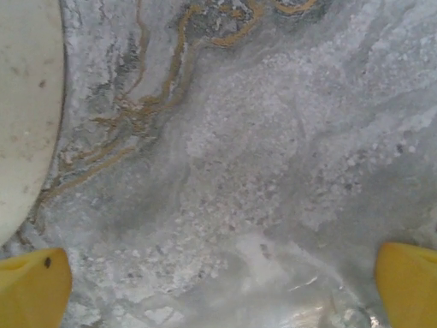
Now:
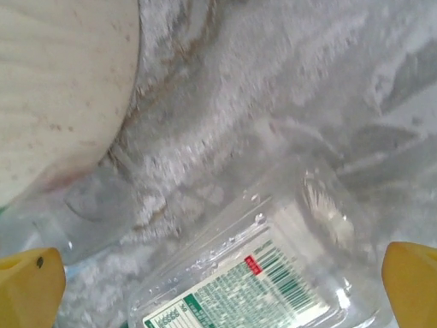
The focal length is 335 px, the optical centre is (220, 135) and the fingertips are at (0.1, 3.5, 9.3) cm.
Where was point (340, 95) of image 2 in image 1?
[377, 225]
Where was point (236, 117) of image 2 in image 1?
[210, 224]
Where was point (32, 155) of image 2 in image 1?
out of view
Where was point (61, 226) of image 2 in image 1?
out of view
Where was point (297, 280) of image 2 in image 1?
out of view
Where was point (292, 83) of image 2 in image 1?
[303, 192]
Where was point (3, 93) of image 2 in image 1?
out of view
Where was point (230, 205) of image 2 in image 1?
out of view
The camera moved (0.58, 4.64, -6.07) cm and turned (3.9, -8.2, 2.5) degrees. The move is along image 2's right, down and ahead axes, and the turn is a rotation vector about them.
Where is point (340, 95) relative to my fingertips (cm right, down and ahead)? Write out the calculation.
Match in image 1: (377, 225)
Lens distortion: small
Without the rotation = (377, 225) rotated by (-3.9, 8.2, -2.5) degrees = (449, 250)
Shift in y = 250 - 95 = 155 px
Pixels from centre = 250 - 135 = 115 px
Depth = (focal length * move down - pixels from centre * move ahead) / shift = (335 * 4.64 - 115 * (-6.07)) / 155 = (1554.4 - (-698.05)) / 155 = 2252.45 / 155 = 14.5 cm
Right of the camera = (x - centre x) * depth / focal length = (340 - 220) * 14.5 / 335 = 5.2 cm
Down from the camera = (y - centre y) * depth / focal length = (95 - 135) * 14.5 / 335 = -1.7 cm
Offset = (right, down, depth) - fingertips = (5.2, -1.7, 14.5) - (0.1, 3.5, 9.3) = (5.1, -5.2, 5.2) cm
Between the fingers? no
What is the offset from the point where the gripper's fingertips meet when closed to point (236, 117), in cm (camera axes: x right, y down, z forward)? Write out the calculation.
Match in image 1: (210, 224)
Lens distortion: small
Without the rotation = (210, 224) rotated by (-3.9, 8.2, -2.5) degrees = (263, 249)
Shift in y = 249 - 117 = 132 px
Pixels from centre = 249 - 135 = 114 px
Depth = (focal length * move down - pixels from centre * move ahead) / shift = (335 * 4.64 - 114 * (-6.07)) / 132 = (1554.4 - (-691.98)) / 132 = 2246.38 / 132 = 17.0 cm
Right of the camera = (x - centre x) * depth / focal length = (236 - 220) * 17.0 / 335 = 0.8 cm
Down from the camera = (y - centre y) * depth / focal length = (117 - 135) * 17.0 / 335 = -0.9 cm
Offset = (right, down, depth) - fingertips = (0.8, -0.9, 17.0) - (0.1, 3.5, 9.3) = (0.7, -4.4, 7.7) cm
Between the fingers? no
